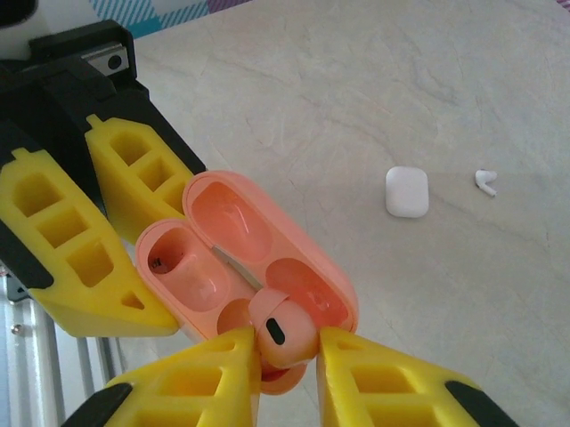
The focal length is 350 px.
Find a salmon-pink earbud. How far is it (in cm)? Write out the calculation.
Location: (284, 326)
Endpoints: (273, 289), (296, 365)
Apparent size = √((296 - 273)² + (365 - 289)²) = 79 px
Actual size ≈ 1.9 cm
Depth = focal length × actual size / apparent size = 350 × 1.9 / 79 = 8.4 cm
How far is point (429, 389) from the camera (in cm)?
6.0
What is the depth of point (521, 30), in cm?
49.1
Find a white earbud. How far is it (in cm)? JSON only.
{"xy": [485, 181], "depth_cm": 38.7}
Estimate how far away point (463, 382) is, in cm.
6.3
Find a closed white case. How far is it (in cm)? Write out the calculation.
Location: (406, 190)
Endpoints: (407, 166), (407, 217)
Apparent size = 217 - 166 = 51 px
Actual size ≈ 5.8 cm
Depth = focal length × actual size / apparent size = 350 × 5.8 / 51 = 39.8 cm
